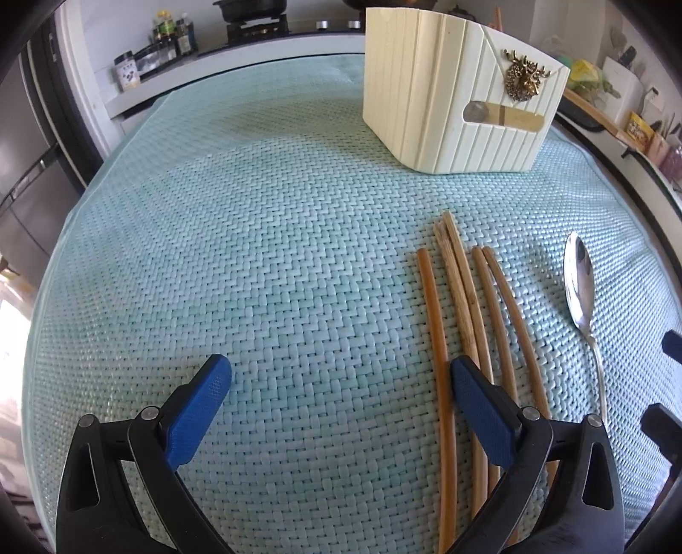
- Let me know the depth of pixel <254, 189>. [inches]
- 6.9 in
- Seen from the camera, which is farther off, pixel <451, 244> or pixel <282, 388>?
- Pixel <451, 244>
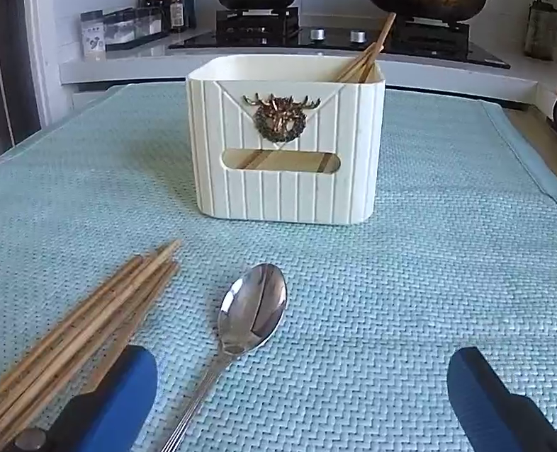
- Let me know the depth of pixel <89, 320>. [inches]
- 10.4 in
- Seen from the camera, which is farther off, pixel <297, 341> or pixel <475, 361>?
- Pixel <297, 341>
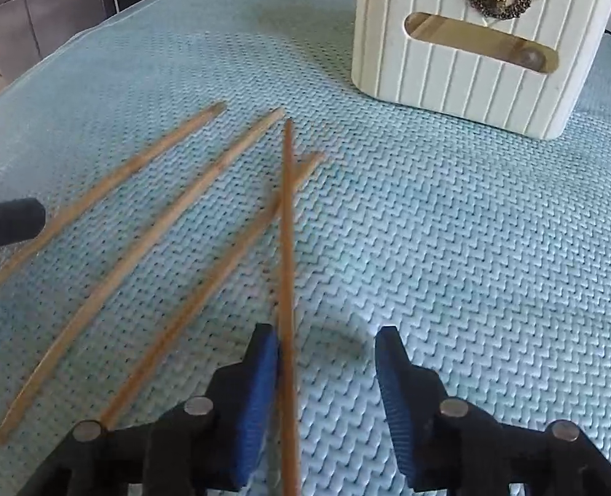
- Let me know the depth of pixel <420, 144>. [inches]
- 7.8 in
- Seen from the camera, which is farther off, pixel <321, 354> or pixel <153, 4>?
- Pixel <153, 4>
